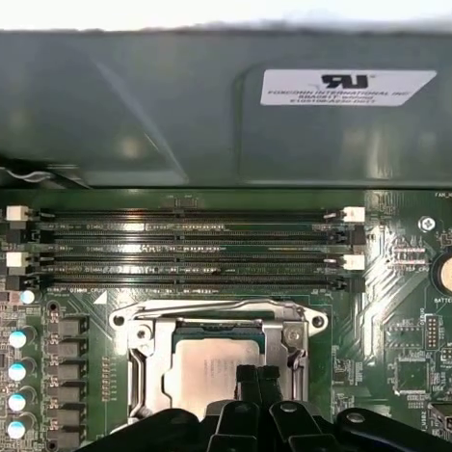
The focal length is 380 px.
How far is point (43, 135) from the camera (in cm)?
11.2
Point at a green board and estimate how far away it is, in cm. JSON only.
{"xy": [405, 346], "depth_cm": 18.1}
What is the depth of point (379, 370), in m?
0.181
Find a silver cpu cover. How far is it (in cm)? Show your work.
Pixel: (189, 346)
Edges: (129, 361), (307, 353)
Size in pixels = √((307 − 129)² + (361 − 353)²) = 178 px
Real size ≈ 8.2 cm
Depth = focal length × real size / size in pixels = 380 × 8.2 / 178 = 17.5 cm
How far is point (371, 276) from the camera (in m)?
0.181
